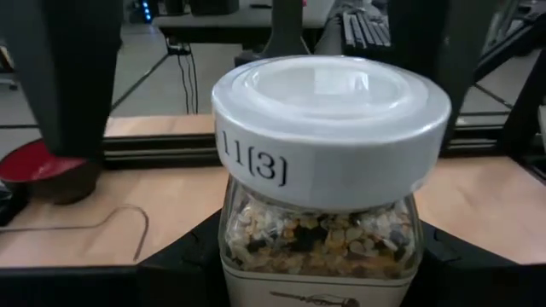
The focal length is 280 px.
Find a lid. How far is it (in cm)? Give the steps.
Pixel: (330, 120)
Edge pixels: (216, 129), (441, 136)
Span in the image = √((441 - 216)² + (136 - 129)²) = 225 px
True span ≈ 4.2 cm
Distance = focal length · true span / span in the image = 280 · 4.2 / 225 = 5.2 cm
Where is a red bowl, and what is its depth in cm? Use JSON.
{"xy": [54, 178], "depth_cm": 32.6}
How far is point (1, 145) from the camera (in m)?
2.048
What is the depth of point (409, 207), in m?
0.060
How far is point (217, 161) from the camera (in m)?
0.429
